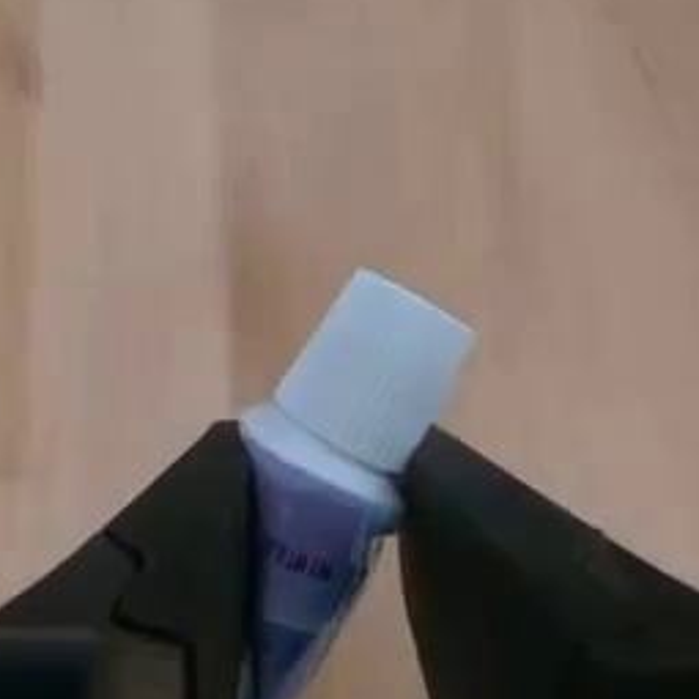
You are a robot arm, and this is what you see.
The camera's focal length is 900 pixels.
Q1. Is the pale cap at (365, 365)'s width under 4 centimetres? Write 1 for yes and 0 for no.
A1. 1

